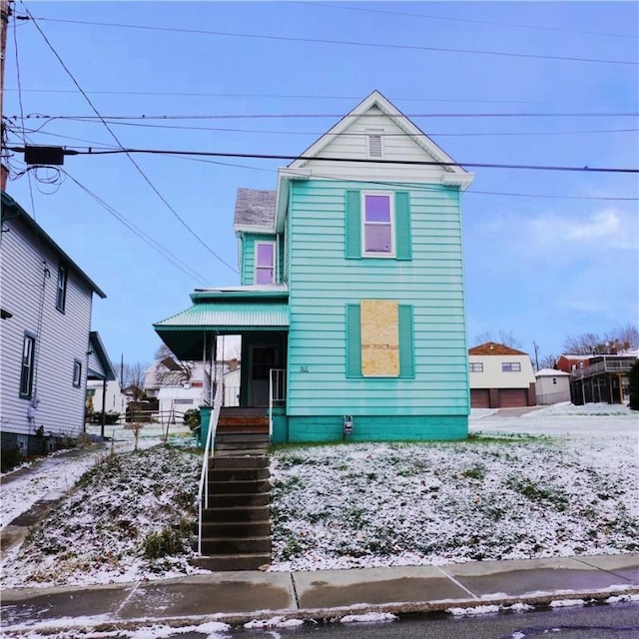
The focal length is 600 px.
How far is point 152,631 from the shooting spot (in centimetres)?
538

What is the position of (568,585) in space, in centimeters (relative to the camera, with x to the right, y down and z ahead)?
(264, 282, 639)

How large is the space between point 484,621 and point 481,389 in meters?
46.2

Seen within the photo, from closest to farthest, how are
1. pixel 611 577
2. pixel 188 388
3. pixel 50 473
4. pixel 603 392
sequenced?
pixel 611 577 < pixel 50 473 < pixel 603 392 < pixel 188 388

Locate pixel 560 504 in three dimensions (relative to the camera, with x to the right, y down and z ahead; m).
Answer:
(3.56, 2.74, 8.91)

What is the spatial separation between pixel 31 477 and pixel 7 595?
5.81 m

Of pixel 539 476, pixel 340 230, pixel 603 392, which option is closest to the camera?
pixel 539 476

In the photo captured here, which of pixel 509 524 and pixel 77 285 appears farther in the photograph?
pixel 77 285

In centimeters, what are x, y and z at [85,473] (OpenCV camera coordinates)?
(-398, 262, 1024)

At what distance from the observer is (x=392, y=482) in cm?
938

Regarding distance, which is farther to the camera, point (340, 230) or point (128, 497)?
point (340, 230)

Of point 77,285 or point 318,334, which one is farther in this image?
point 77,285

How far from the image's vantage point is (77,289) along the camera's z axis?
808 inches

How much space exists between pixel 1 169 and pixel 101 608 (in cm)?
1118

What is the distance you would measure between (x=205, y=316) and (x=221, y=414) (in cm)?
220

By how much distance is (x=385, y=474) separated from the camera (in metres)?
9.66

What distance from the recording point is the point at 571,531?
27.1 ft

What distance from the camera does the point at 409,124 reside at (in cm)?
1467

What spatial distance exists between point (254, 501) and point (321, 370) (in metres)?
5.15

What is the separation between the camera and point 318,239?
14.1m

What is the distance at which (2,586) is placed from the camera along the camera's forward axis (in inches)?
266

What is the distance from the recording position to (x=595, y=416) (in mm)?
25562

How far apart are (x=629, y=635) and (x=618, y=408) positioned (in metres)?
27.7
